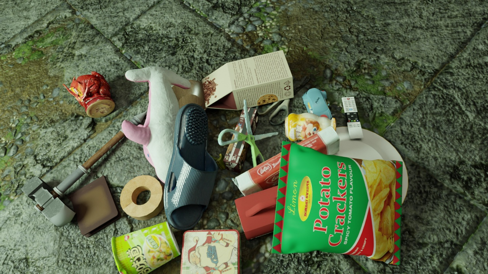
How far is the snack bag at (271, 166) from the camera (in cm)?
71.4
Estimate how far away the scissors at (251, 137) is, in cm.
75.1
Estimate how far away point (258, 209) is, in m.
0.63
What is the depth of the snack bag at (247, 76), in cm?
83.4
